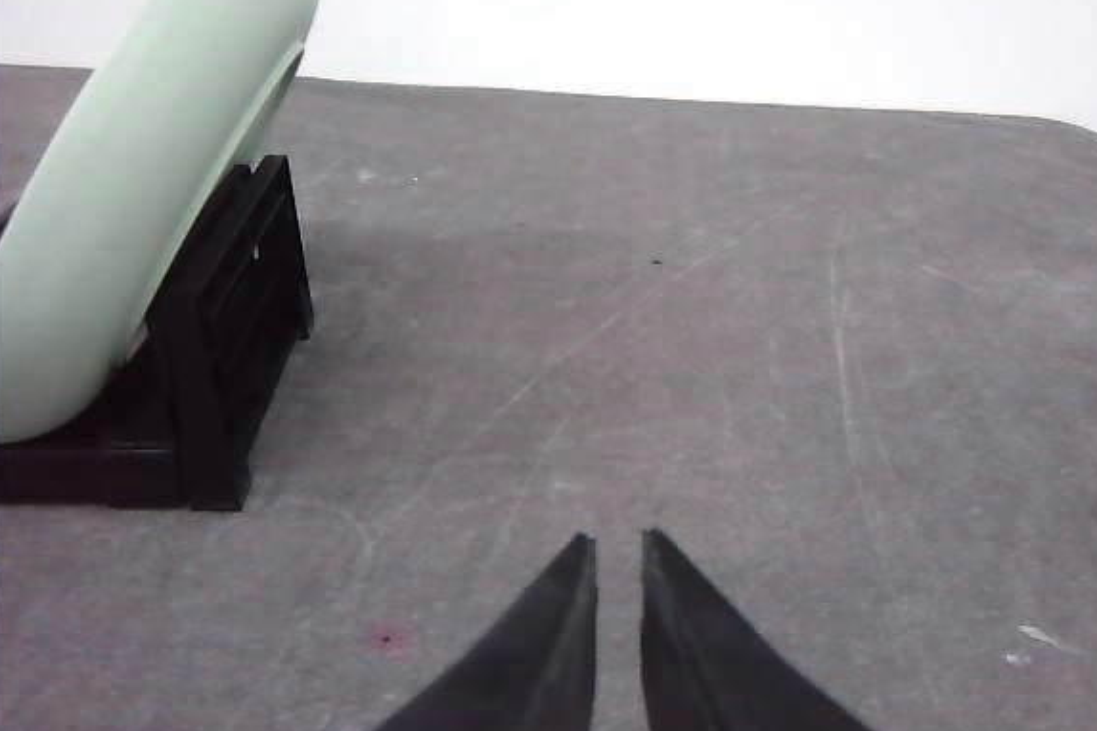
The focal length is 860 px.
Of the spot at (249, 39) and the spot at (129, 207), the spot at (249, 39) is higher.
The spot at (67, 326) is 8.8 centimetres above the table.
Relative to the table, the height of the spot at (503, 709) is 14.7 centimetres.
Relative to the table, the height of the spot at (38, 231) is 11.5 centimetres.
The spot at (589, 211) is 0.0 centimetres above the table.
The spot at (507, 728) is 14.8 centimetres above the table.
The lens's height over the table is 20.7 centimetres.
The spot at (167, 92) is 13.9 centimetres above the table.
